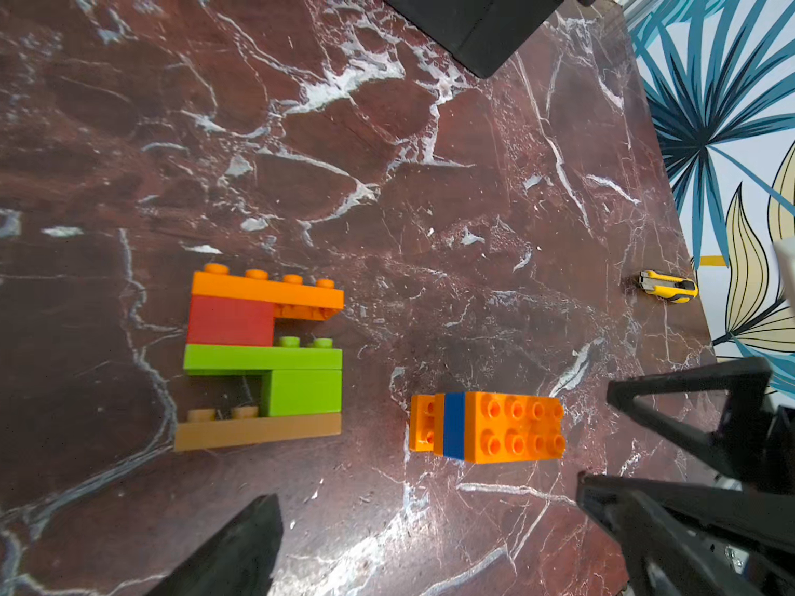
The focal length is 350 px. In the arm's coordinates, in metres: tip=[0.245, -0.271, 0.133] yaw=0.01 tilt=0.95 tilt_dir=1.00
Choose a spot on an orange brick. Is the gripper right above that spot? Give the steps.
Orange brick: pixel (510, 424)
Where the gripper would land: (313, 464)
Error right in the picture ≈ 0.077 m
Error up in the picture ≈ 0.018 m
Picture right, in the arm's axes = (cos(yaw), sin(yaw)) = (cos(0.01), sin(0.01)) = (1.000, 0.010)
Picture up, in the arm's axes = (-sin(yaw), cos(yaw)) = (-0.010, 1.000)
Move = error right × picture right + error up × picture up = 0.077 × (1.000, 0.010) + 0.018 × (-0.010, 1.000) = (0.077, 0.019) m
Target = tip + move = (0.245, -0.271) + (0.077, 0.019) = (0.322, -0.252) m
Length of the move = √(0.077² + 0.019²) = 0.079 m
Lined up (within 0.02 m)? 0.079 ≥ 0.02, so no
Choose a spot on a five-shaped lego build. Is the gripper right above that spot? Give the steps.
Five-shaped lego build: pixel (475, 427)
Where the gripper would land: (313, 464)
Error right in the picture ≈ 0.055 m
Error up in the picture ≈ 0.018 m
Picture right, in the arm's axes = (cos(yaw), sin(yaw)) = (cos(0.01), sin(0.01)) = (1.000, 0.010)
Picture up, in the arm's axes = (-sin(yaw), cos(yaw)) = (-0.010, 1.000)
Move = error right × picture right + error up × picture up = 0.055 × (1.000, 0.010) + 0.018 × (-0.010, 1.000) = (0.055, 0.019) m
Target = tip + move = (0.245, -0.271) + (0.055, 0.019) = (0.300, -0.252) m
Length of the move = √(0.055² + 0.019²) = 0.058 m
Lined up (within 0.02 m)? 0.058 ≥ 0.02, so no
